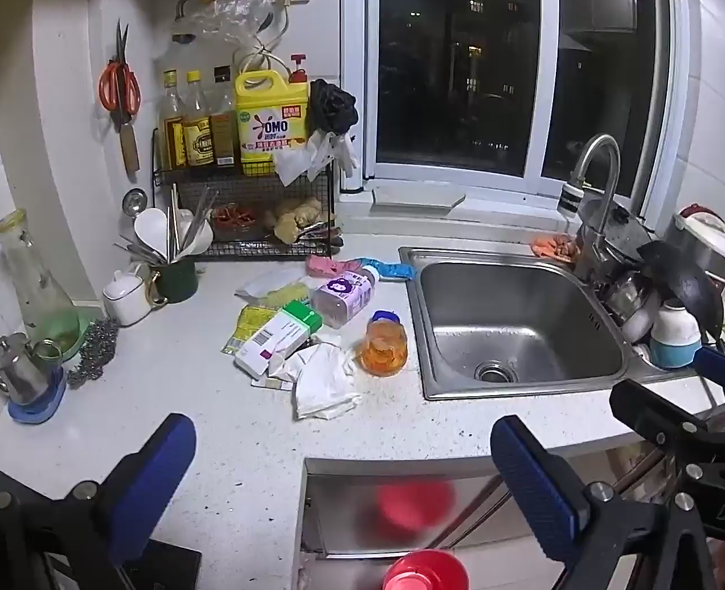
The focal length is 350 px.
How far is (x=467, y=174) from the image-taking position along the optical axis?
2.668 ft

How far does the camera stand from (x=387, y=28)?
593mm

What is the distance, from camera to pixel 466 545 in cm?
80.9

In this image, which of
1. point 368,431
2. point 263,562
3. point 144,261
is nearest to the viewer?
point 263,562

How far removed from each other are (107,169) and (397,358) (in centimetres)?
58.6

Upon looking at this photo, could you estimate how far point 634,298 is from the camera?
567 mm

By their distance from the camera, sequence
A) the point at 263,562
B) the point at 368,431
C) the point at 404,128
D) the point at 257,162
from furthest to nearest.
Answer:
the point at 404,128, the point at 257,162, the point at 368,431, the point at 263,562

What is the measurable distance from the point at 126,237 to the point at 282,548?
0.59 m

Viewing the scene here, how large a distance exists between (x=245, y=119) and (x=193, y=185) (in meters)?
0.23

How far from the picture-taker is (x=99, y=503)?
0.05 metres

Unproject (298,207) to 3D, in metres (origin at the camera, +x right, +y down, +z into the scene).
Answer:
(-0.128, -0.180, 0.689)

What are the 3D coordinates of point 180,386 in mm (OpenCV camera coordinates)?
(-248, 123, 420)

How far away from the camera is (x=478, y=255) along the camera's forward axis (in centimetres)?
75.1

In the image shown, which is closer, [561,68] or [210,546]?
[210,546]

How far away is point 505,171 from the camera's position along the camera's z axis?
2.677ft

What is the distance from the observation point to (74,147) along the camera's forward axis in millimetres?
379

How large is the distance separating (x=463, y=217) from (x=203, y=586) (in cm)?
82.5

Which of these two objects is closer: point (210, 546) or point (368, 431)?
point (210, 546)

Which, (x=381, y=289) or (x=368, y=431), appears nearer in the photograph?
(x=368, y=431)

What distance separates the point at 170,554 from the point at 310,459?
0.633 ft

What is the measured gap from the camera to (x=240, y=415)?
0.39 m

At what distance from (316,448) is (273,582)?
0.16 meters

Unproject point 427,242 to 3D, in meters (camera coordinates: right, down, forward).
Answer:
(0.148, -0.120, 0.781)
